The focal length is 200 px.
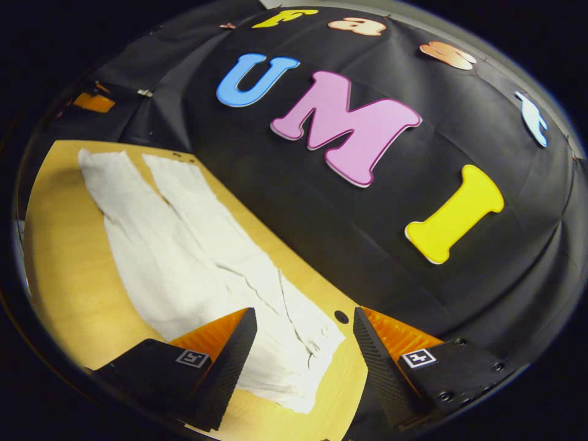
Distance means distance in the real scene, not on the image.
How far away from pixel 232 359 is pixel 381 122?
61.3 centimetres

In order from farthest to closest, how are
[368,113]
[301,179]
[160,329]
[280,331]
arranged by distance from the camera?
[301,179] > [368,113] > [280,331] > [160,329]

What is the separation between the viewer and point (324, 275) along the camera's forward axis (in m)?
0.660

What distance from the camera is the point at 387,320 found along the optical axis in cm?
10.5

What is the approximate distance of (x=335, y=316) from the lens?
19.51 inches

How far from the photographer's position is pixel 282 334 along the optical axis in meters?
0.332

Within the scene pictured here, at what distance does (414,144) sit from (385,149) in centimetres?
8.9

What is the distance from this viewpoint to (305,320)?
0.412m

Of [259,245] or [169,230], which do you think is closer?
[169,230]

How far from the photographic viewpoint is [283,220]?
0.678 meters

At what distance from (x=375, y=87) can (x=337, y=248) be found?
601 millimetres

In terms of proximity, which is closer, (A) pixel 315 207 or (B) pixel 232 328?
(B) pixel 232 328

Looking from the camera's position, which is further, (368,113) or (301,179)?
(301,179)

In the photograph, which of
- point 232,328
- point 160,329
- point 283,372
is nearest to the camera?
point 232,328

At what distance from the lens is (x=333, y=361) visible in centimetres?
32.2

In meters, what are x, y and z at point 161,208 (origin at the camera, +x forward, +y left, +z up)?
(0.422, 0.343, 0.037)

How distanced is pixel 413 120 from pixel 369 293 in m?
0.637

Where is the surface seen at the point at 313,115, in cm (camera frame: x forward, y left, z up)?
(52.1, -5.4, 36.7)

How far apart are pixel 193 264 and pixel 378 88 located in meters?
0.718

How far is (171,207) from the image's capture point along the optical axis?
451 millimetres

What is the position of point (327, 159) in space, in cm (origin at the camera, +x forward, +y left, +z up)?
(54.3, -9.8, 20.3)

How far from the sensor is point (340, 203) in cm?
56.3

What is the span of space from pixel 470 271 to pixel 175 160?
48.47 inches
